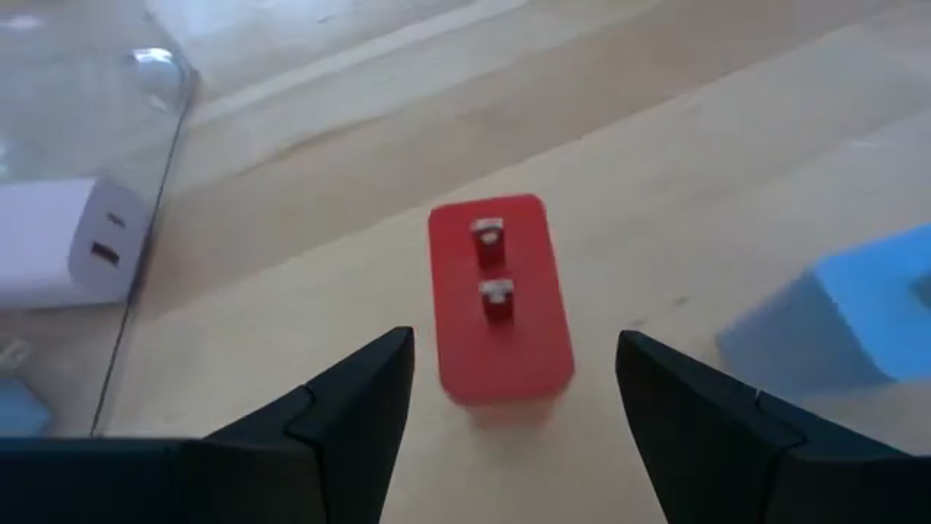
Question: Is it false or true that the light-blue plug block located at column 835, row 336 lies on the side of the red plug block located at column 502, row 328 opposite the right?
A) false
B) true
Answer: A

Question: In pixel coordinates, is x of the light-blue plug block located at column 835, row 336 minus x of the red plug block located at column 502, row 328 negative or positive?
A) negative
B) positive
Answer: B

